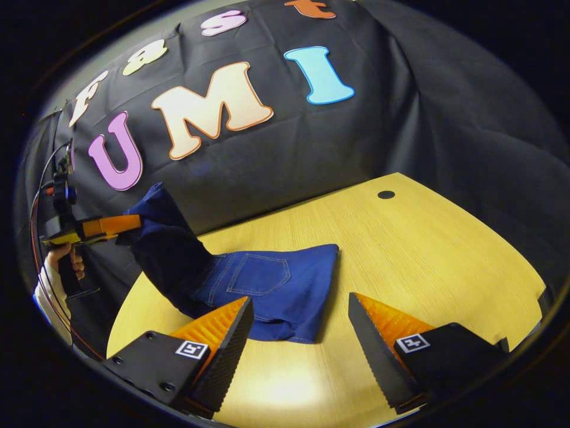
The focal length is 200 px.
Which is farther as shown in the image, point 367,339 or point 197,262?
point 197,262

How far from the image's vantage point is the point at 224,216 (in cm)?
69.7

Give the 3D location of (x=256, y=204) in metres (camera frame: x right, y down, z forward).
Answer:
(-0.105, -0.040, 0.686)

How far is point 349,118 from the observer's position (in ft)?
1.821

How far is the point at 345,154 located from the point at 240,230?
0.487 m

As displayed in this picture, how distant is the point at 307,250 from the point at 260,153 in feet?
1.266

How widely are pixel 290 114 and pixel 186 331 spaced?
25.21 inches

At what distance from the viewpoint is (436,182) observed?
0.715 metres

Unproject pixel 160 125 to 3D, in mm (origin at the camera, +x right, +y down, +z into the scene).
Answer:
(-446, -352, 493)

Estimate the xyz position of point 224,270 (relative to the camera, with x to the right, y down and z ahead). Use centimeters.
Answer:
(-14.9, 15.2, 42.7)

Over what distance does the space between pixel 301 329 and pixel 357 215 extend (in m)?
0.379

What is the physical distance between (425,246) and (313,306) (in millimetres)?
268

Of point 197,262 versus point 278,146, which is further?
point 278,146

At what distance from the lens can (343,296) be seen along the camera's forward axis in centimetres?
29.9

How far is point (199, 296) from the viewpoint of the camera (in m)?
0.371

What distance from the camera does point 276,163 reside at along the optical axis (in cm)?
61.8

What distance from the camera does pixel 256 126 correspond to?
0.549m

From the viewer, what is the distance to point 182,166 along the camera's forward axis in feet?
1.913

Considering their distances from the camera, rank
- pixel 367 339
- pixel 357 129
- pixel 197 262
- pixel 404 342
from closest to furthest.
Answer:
pixel 404 342, pixel 367 339, pixel 197 262, pixel 357 129

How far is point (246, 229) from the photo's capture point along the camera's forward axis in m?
0.667

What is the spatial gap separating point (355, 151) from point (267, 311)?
0.623m

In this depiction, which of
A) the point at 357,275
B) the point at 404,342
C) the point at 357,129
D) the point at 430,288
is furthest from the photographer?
the point at 357,129
